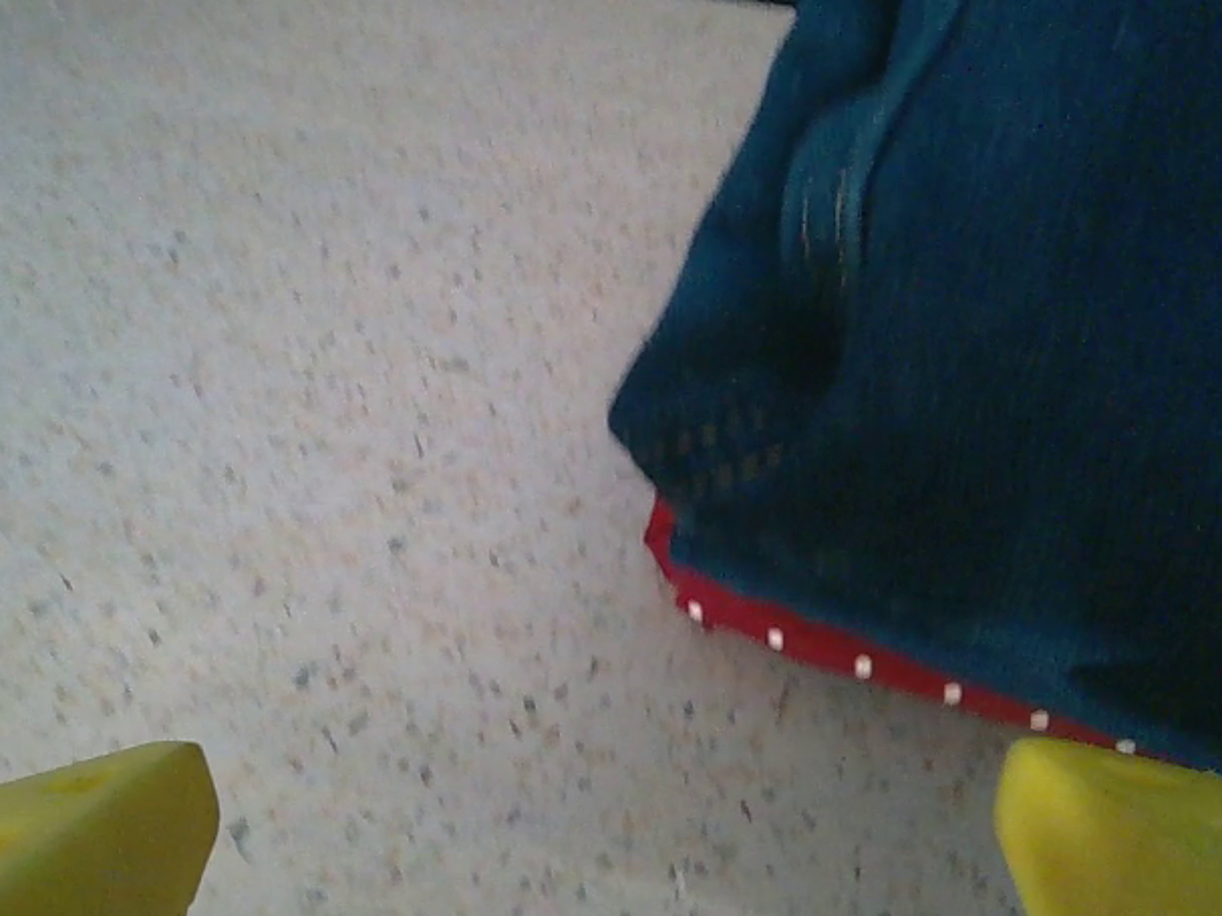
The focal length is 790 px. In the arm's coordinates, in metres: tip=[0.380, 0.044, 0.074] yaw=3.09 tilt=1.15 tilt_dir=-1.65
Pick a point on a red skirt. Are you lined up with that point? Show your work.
Red skirt: at (830, 645)
Going straight down, the gripper lands at: (578, 904)
Offset right in the image ≈ 0.046 m
Offset up in the image ≈ 0.040 m
Image right, in the arm's axes = (cos(yaw), sin(yaw)) = (cos(3.09), sin(3.09)) = (-0.999, 0.052)
Image up, in the arm's axes = (-sin(yaw), cos(yaw)) = (-0.052, -0.999)
Move = offset right × image right + offset up × image up = 0.046 × (-0.999, 0.052) + 0.040 × (-0.052, -0.999) = (-0.048, -0.038) m
New position = tip + move = (0.380, 0.044) + (-0.048, -0.038) = (0.332, 0.006) m
Length of the move = √((-0.048)² + (-0.038)²) = 0.061 m
Lined up (within 0.02 m)? 0.061 ≥ 0.02, so no
